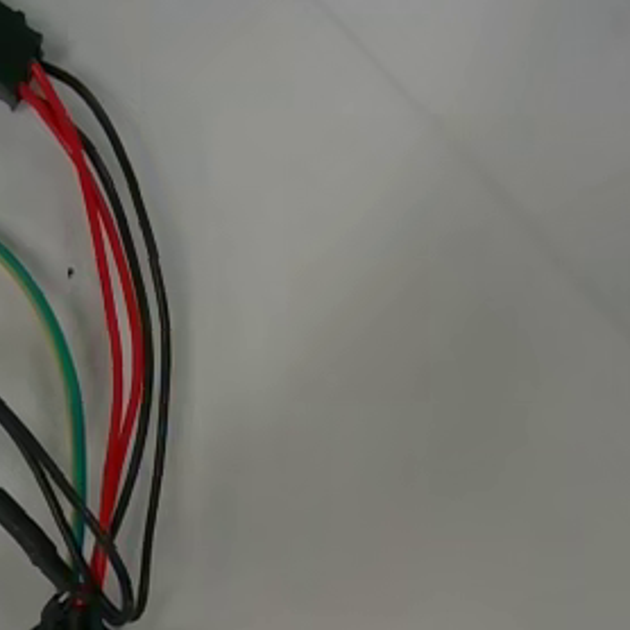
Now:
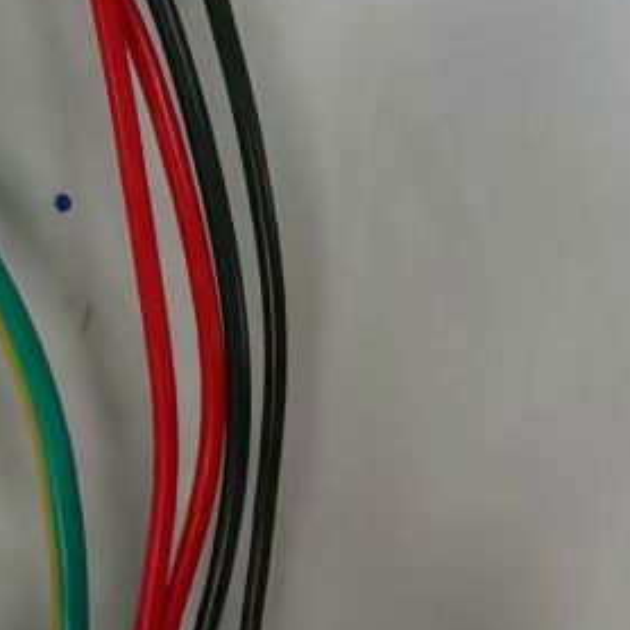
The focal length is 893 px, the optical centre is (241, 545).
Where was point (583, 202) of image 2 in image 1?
[313, 284]
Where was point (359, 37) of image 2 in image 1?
[203, 217]
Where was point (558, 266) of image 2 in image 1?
[303, 313]
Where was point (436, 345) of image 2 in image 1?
[246, 351]
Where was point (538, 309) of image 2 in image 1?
[294, 333]
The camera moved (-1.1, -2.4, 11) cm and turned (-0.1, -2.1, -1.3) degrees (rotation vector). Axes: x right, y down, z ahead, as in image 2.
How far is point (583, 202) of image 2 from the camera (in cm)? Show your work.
Match in image 1: (313, 284)
Lens distortion: small
With the camera's turn undone = (313, 284) rotated by (0.1, 2.1, 1.3) degrees = (352, 283)
Parallax in x = 352 - 583 = -231 px
Pixels from centre = 352 - 241 = 111 px
Depth = (focal length * move right - pixels from centre * move ahead) / parallax = (893 * (-1.1) - 111 * 11) / (-231) = (-982.3 - 1221) / (-231) = -2203.3 / (-231) = 9.5 cm
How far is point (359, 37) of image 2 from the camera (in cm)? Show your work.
Match in image 1: (203, 217)
Lens distortion: too large to triangulate
Estimated depth: about 8.5 cm
